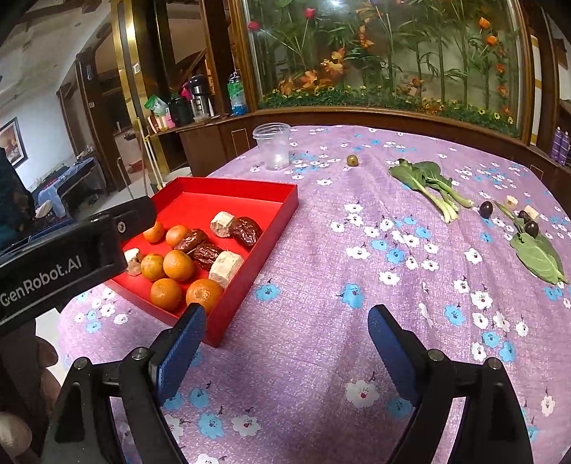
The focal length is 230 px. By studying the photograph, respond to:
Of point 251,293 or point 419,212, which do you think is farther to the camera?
point 419,212

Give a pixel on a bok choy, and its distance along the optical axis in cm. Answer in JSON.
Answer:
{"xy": [426, 181], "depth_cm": 34.8}

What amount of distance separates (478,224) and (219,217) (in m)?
0.367

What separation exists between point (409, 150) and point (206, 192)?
1.582 ft

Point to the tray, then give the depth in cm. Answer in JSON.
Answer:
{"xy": [229, 197], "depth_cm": 37.7}

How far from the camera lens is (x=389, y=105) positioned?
3.645ft

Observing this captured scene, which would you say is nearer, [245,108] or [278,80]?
[278,80]

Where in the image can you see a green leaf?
[538, 261]

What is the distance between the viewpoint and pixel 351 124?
3.996ft

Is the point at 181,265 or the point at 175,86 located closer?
the point at 181,265

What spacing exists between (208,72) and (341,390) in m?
2.020

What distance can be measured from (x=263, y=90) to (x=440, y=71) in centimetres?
115.0

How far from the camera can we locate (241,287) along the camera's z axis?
0.214 metres

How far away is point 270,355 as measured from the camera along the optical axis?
0.170m

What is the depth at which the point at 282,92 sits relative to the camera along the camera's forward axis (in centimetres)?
132.4

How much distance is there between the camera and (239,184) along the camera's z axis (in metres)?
0.359

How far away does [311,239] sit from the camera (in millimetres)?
279

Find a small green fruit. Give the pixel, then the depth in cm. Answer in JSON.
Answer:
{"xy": [352, 160], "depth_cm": 43.6}

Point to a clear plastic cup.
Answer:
(273,146)

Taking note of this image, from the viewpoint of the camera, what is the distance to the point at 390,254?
0.786ft

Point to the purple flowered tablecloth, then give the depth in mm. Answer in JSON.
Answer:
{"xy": [327, 359], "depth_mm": 161}

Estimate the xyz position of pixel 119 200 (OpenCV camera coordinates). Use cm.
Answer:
(-232.3, -47.2, 262.3)

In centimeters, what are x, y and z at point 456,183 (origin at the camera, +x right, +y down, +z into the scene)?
(33.3, -9.9, 35.6)
